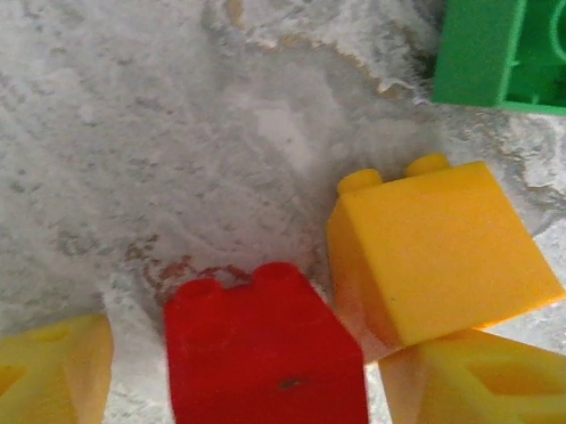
Does the orange-yellow brick at pixel 432,249 lie closer than 1.8 cm to the tips of the claw? Return a boolean.
False

In this image, is the red lego at pixel 265,367 less than 1 cm from the tips of the fingers? Return a boolean.
False

